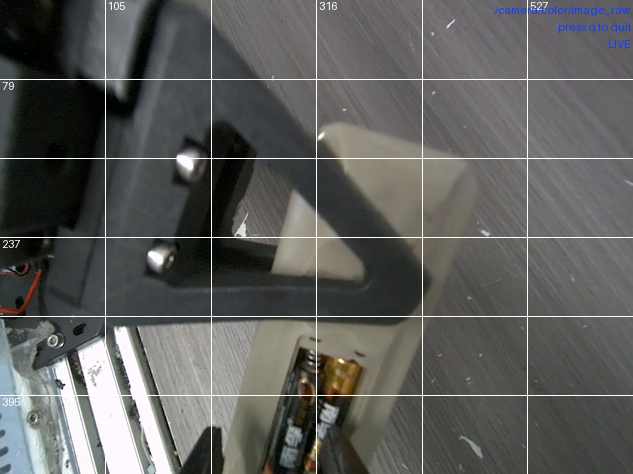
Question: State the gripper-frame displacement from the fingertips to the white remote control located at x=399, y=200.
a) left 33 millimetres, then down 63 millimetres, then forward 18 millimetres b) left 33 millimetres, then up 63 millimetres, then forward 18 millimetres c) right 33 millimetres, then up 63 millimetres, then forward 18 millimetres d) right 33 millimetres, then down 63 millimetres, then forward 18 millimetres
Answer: c

